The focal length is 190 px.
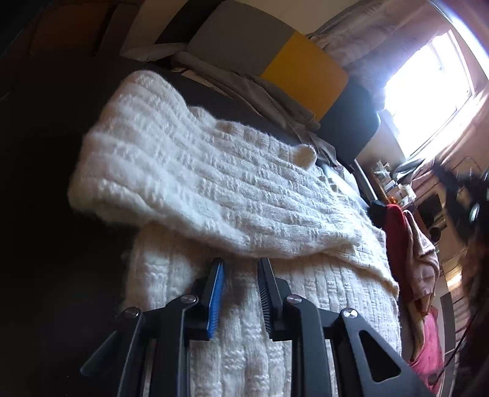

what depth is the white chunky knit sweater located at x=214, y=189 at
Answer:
138mm
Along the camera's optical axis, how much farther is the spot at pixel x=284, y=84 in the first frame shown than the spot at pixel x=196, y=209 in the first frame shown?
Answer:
620mm
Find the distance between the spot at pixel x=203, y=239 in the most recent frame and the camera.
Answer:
117mm
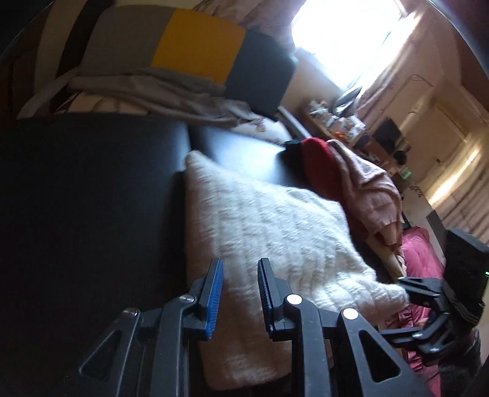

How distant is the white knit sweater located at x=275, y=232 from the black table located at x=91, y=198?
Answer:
237mm
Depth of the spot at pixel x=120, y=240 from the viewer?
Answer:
186mm
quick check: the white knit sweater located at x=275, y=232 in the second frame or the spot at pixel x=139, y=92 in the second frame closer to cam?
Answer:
the white knit sweater located at x=275, y=232 in the second frame
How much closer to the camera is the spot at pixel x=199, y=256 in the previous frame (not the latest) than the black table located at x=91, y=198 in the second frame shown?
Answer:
74mm
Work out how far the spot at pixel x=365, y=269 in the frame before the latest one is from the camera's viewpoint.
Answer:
219mm
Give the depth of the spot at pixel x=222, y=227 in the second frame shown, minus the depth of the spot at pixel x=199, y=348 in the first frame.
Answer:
80mm
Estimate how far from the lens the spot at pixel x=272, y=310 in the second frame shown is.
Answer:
74mm
